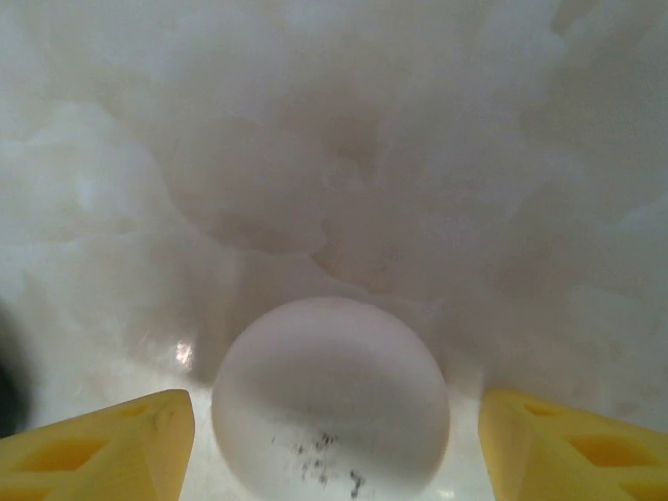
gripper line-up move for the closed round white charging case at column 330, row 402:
left: 0.1 in, up: 0.5 in
